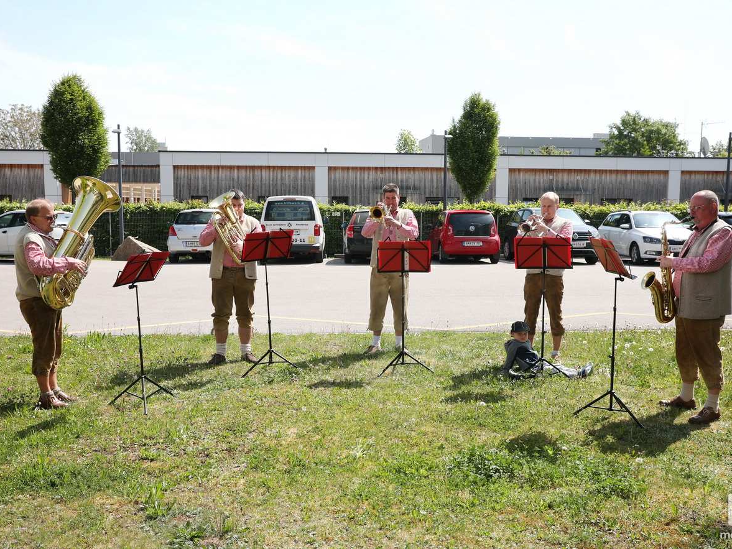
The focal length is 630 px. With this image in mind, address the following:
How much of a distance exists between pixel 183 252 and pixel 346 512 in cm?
1724

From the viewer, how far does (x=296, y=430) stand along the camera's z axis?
5.07 m

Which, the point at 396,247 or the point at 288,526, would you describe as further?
the point at 396,247

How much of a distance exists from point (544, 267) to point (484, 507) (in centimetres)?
313

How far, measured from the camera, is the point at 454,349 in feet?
25.1

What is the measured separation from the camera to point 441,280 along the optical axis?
14903 millimetres

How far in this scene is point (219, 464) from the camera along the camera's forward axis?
4.46 meters

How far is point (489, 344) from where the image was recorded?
25.8 ft

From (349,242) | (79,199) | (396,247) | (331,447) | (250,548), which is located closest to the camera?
(250,548)

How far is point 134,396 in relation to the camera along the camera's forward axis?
593 centimetres

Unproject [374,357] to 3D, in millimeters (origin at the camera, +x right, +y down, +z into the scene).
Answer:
(102, 967, 7355)

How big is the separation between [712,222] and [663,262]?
0.49 meters

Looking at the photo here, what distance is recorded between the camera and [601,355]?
728cm

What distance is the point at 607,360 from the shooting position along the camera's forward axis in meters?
7.12

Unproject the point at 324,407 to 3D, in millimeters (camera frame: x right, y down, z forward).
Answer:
(-361, 1175, 5607)

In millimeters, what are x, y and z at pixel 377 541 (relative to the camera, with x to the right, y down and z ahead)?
(61, 1445, 3433)

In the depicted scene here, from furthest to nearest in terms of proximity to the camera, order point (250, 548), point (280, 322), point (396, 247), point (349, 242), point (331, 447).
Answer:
point (349, 242) → point (280, 322) → point (396, 247) → point (331, 447) → point (250, 548)

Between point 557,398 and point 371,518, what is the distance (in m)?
2.76

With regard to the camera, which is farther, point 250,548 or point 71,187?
point 71,187

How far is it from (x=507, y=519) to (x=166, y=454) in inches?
97.7

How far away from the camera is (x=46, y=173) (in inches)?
1420

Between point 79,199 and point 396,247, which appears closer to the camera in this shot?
point 79,199

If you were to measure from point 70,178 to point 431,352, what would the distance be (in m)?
23.5
